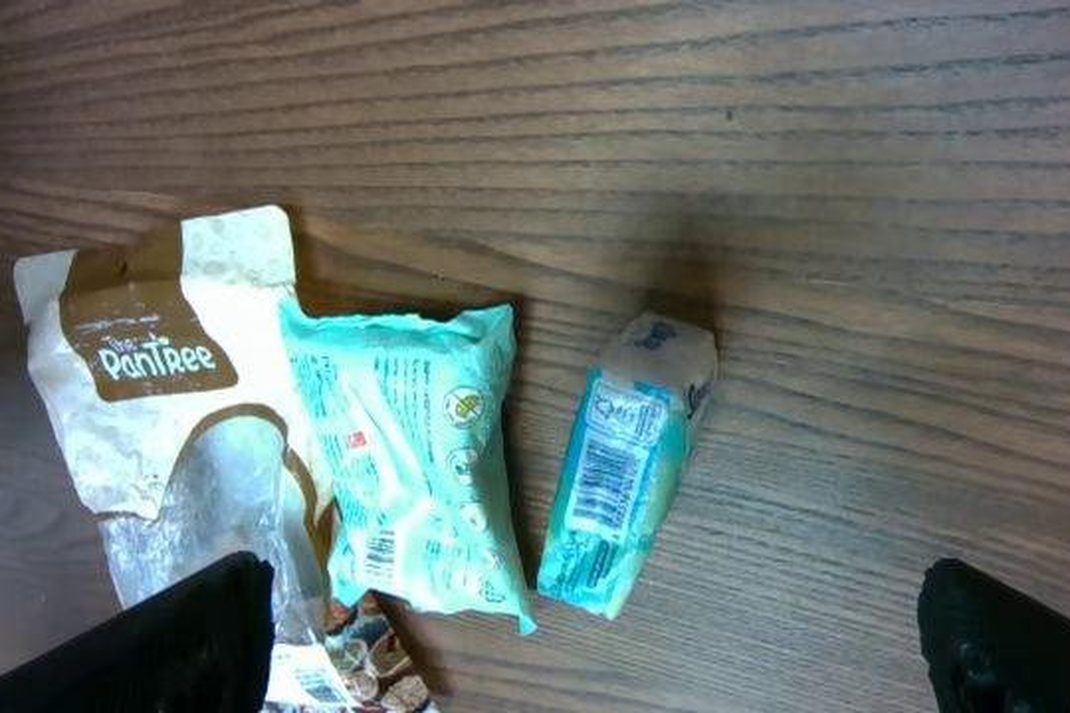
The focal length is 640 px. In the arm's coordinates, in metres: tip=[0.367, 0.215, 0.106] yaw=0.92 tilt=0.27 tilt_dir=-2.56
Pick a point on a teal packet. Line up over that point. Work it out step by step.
Teal packet: pixel (646, 397)
Going straight down, the gripper lands at: (681, 418)
Gap right in the picture ≈ -0.008 m
Gap up in the picture ≈ 0.005 m
Picture right, in the arm's axes = (cos(yaw), sin(yaw)) = (cos(0.92), sin(0.92)) = (0.606, 0.796)
Picture up, in the arm's axes = (-sin(yaw), cos(yaw)) = (-0.796, 0.606)
Move = gap right · picture right + gap up · picture up = -0.008 · (0.606, 0.796) + 0.005 · (-0.796, 0.606) = (-0.009, -0.003) m
Goal = tip + move = (0.367, 0.215) + (-0.009, -0.003) = (0.358, 0.212) m
Distance to move = √((-0.009)² + (-0.003)²) = 0.009 m
Already lined up (within 0.02 m)? 0.009 < 0.02, so yes
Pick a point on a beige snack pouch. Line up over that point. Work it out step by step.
Beige snack pouch: pixel (157, 357)
Going straight down, the gripper lands at: (681, 418)
Gap right in the picture ≈ -0.212 m
Gap up in the picture ≈ -0.019 m (as if seen from straight overhead; perspective puts the point's pixel above the landing spot)
Picture right, in the arm's axes = (cos(yaw), sin(yaw)) = (cos(0.92), sin(0.92)) = (0.606, 0.796)
Picture up, in the arm's axes = (-sin(yaw), cos(yaw)) = (-0.796, 0.606)
Move = gap right · picture right + gap up · picture up = -0.212 · (0.606, 0.796) + (-0.019) · (-0.796, 0.606) = (-0.113, -0.180) m
Goal = tip + move = (0.367, 0.215) + (-0.113, -0.180) = (0.254, 0.035) m
Distance to move = √((-0.113)² + (-0.180)²) = 0.213 m
Already lined up (within 0.02 m)? 0.213 ≥ 0.02, so no
